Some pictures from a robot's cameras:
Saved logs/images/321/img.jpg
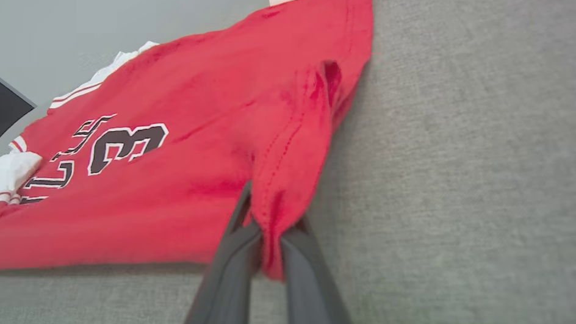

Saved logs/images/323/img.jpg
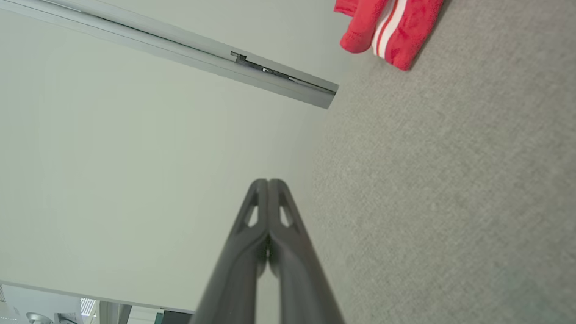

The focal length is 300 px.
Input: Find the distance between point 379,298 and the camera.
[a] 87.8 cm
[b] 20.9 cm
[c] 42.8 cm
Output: b
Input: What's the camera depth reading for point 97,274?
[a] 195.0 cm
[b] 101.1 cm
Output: b
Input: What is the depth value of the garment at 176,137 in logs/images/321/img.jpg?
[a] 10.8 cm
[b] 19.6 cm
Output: b
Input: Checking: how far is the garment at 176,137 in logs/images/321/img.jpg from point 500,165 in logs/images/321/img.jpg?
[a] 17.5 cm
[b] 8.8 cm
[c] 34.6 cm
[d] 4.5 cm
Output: a
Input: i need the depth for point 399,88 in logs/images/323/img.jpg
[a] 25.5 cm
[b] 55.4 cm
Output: a
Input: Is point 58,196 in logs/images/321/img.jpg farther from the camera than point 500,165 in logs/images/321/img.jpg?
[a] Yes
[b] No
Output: a
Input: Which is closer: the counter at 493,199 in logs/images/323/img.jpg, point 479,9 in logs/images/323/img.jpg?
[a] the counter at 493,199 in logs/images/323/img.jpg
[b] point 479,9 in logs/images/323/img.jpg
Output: a
